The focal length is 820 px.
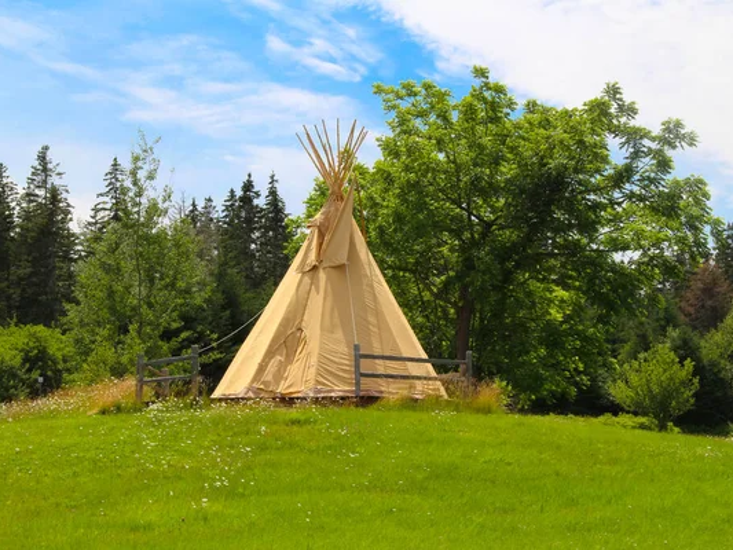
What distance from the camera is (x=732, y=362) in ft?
186

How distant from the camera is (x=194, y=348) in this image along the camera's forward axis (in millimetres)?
18128

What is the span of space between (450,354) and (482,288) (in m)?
5.38

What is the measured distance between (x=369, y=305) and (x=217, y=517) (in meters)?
10.7

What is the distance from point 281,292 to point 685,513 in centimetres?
1213

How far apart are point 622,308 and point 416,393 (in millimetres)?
11071

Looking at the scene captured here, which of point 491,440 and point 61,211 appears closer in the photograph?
point 491,440

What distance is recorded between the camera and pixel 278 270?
68.4 m

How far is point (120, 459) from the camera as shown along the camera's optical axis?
12222 millimetres

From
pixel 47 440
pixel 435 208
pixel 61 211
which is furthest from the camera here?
pixel 61 211

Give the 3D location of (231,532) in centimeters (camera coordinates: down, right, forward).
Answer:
(280, -146, 885)

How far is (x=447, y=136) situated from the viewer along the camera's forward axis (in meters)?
27.5

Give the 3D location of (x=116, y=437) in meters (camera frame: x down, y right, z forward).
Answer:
(2.72, -4.17, 13.60)

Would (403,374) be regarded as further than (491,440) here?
Yes

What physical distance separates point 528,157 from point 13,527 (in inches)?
800

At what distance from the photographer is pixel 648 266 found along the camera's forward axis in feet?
87.1

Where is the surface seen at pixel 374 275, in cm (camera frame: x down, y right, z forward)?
(2, 21, 2056)

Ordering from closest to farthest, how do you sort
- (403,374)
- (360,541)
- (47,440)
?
(360,541), (47,440), (403,374)

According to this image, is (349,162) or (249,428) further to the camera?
(349,162)

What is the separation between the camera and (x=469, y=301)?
93.5ft

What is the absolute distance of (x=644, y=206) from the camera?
89.2 ft

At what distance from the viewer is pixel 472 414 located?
1686 centimetres

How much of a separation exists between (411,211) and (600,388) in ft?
108
